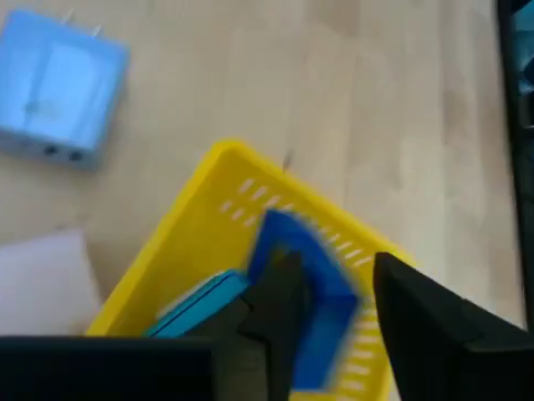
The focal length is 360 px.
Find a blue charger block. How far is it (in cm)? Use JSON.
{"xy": [39, 113], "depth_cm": 14.3}
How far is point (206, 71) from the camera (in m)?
0.212
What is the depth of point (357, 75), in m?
0.274
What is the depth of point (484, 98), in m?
0.355
